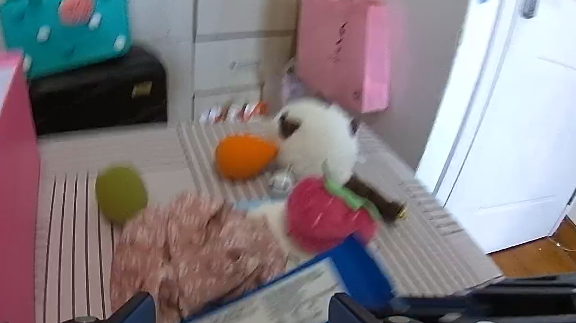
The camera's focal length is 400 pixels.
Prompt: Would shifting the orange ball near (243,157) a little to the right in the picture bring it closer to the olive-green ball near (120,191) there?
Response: no

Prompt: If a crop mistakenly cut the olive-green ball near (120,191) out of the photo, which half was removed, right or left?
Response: left

